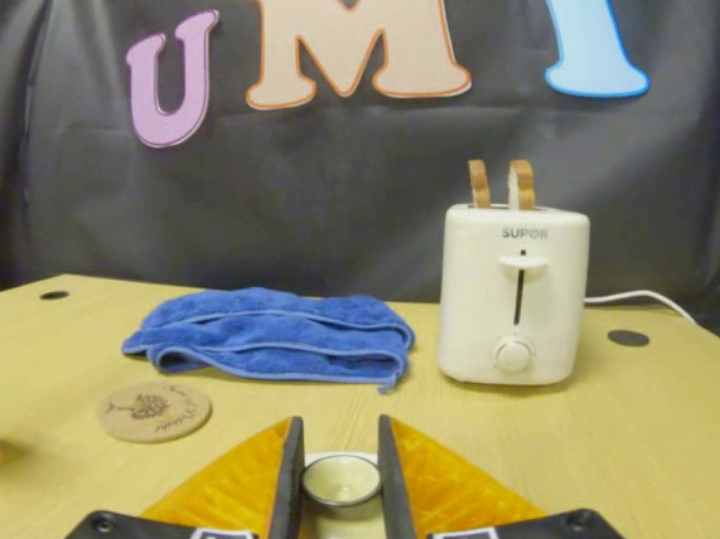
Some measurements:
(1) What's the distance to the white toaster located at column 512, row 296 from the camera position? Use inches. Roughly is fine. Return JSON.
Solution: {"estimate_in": 13}
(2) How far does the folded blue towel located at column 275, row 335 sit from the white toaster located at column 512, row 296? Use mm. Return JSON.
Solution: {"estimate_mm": 227}
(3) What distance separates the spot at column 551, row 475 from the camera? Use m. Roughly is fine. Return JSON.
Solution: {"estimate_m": 0.21}
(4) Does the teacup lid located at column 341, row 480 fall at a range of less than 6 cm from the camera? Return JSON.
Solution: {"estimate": false}
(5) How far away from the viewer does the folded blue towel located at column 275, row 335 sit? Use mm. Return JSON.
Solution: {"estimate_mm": 392}
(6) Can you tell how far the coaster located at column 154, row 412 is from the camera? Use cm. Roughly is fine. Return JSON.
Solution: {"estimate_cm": 27}
